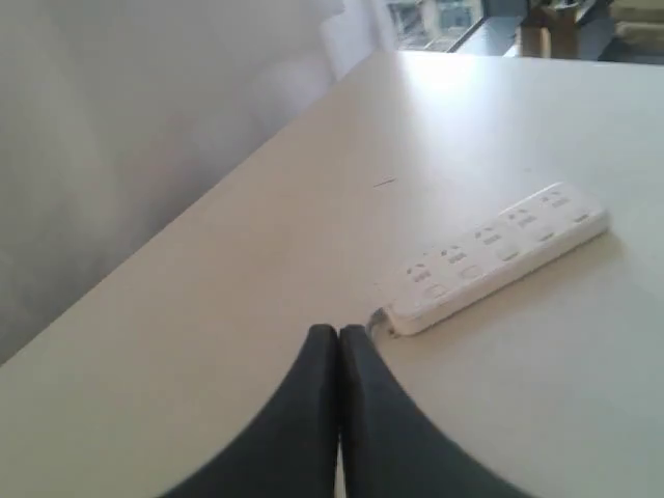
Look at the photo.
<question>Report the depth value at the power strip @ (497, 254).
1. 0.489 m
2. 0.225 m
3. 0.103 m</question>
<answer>1. 0.489 m</answer>
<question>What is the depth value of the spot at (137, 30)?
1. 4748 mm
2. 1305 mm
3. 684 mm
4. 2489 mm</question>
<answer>3. 684 mm</answer>
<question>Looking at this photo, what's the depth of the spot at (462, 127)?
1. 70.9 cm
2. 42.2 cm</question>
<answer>1. 70.9 cm</answer>
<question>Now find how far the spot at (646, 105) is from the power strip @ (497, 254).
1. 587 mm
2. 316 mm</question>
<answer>2. 316 mm</answer>
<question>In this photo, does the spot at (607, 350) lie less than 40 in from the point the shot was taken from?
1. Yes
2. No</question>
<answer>1. Yes</answer>
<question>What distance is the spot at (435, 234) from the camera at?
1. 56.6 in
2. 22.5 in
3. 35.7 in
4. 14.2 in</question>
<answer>2. 22.5 in</answer>
